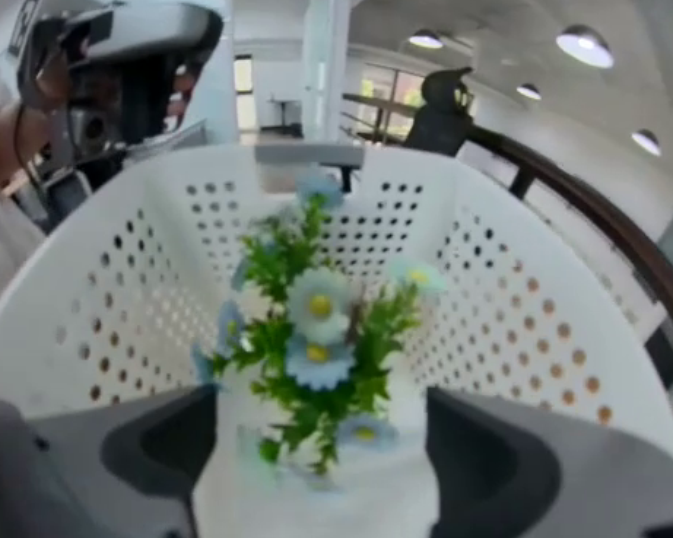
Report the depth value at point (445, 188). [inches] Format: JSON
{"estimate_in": 7.0}
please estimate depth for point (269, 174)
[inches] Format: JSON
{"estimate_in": 102.3}
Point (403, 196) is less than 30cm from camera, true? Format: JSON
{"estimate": true}
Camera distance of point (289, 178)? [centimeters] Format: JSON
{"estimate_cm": 253.6}
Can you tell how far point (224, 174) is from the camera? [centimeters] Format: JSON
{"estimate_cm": 13.7}
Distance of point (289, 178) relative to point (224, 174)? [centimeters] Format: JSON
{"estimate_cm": 265.8}
